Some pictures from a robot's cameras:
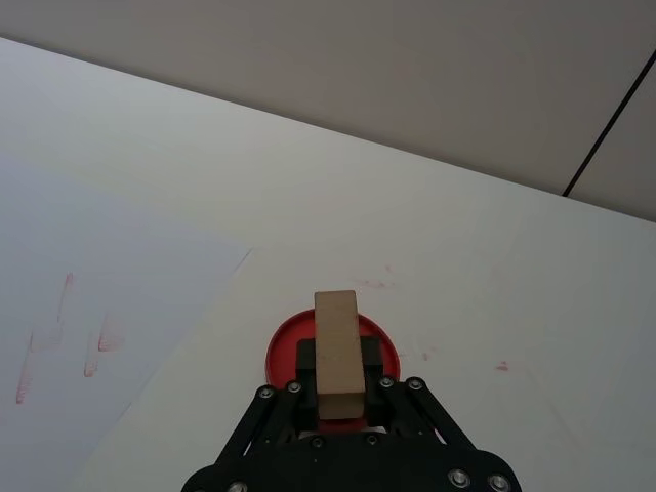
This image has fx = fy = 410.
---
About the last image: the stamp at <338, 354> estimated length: 0.052 m
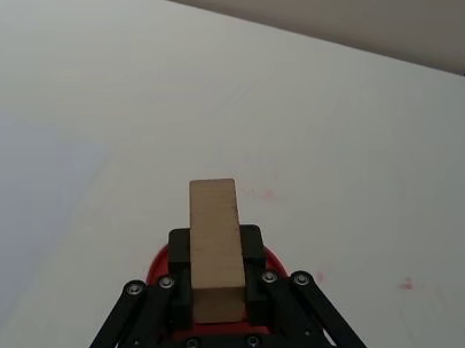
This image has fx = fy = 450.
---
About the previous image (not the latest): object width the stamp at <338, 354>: 0.018 m
